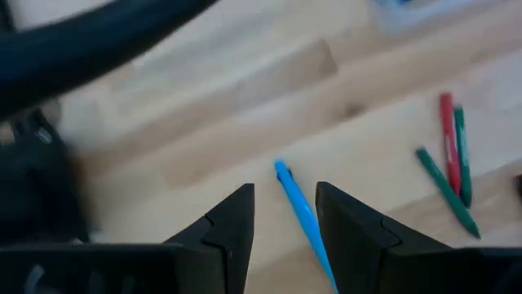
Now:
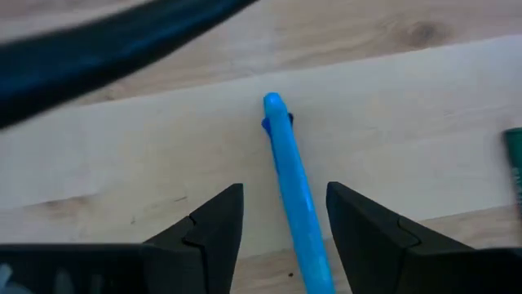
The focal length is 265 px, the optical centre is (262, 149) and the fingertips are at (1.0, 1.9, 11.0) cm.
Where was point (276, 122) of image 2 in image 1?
[283, 174]
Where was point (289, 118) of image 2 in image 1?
[289, 172]
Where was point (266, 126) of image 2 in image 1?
[278, 177]
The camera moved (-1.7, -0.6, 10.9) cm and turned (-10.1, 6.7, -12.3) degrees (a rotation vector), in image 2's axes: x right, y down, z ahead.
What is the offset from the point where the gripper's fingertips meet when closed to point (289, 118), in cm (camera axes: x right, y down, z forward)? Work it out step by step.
Match in image 1: (289, 172)
Lens distortion: small
With the camera's turn undone = (289, 172) rotated by (10.1, -6.7, 12.3) degrees = (258, 127)
Disparity in x = 258 - 289 = -31 px
Pixels from centre = 258 - 262 = -4 px
Depth = (focal length * move right - pixels from centre * move ahead) / disparity = (265 * (-1.7) - (-4) * 10.9) / (-31) = (-450.5 - (-43.6)) / (-31) = -406.9 / (-31) = 13.1 cm
Right of the camera = (x - centre x) * depth / focal length = (289 - 262) * 13.1 / 265 = 1.3 cm
Down from the camera = (y - centre y) * depth / focal length = (118 - 149) * 13.1 / 265 = -1.5 cm
Offset = (right, down, depth) - fingertips = (1.3, -1.5, 13.1) - (1.0, 1.9, 11.0) = (0.3, -3.4, 2.1) cm
Between the fingers? no
